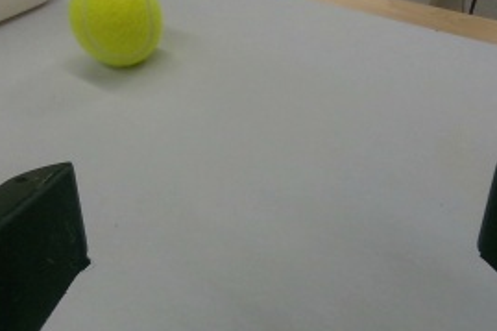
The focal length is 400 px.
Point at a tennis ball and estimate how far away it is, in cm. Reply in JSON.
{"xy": [113, 6], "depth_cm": 27.0}
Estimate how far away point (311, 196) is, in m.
0.219
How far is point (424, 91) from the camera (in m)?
0.289
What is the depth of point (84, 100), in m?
0.286
